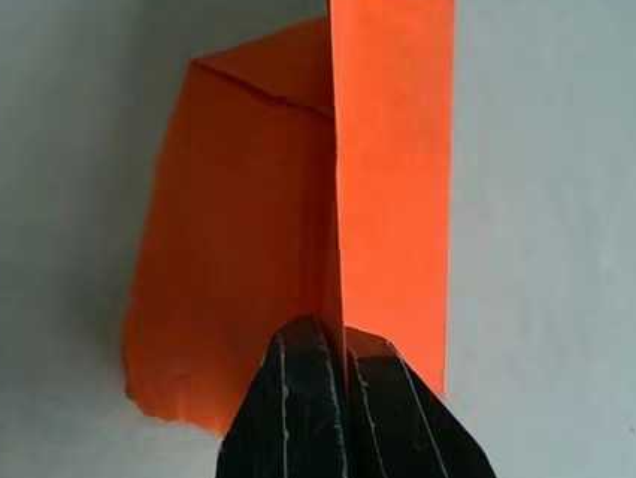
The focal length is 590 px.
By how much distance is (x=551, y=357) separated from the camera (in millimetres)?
181

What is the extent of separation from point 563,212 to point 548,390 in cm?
6.3

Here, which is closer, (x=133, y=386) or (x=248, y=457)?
(x=248, y=457)

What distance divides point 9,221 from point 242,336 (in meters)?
0.047

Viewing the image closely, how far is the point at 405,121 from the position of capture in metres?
0.146

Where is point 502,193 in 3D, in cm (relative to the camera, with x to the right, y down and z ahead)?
(5.7, -1.4, 18.6)

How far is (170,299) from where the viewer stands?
10.8cm

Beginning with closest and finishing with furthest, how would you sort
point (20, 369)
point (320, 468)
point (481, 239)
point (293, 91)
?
point (320, 468) < point (20, 369) < point (293, 91) < point (481, 239)

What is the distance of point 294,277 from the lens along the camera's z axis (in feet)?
0.363

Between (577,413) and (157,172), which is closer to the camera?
(157,172)

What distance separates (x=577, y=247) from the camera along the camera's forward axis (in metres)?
0.205

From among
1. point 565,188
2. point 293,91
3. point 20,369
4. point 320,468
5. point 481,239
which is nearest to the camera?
point 320,468

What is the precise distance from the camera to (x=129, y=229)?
113mm

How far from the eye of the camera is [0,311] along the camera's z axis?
3.84 inches

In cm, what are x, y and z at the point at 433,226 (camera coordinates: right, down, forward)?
(2.9, -0.3, 15.2)

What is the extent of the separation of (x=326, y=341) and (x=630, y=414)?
15.9 centimetres

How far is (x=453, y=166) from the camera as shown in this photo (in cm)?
17.2

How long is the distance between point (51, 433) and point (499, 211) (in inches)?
5.48

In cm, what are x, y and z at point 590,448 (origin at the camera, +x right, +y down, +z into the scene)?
(8.4, 6.5, 18.0)

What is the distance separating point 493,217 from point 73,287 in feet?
0.408

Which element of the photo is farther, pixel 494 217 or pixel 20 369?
pixel 494 217

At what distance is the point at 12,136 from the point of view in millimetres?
106

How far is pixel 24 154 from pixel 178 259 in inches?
1.35
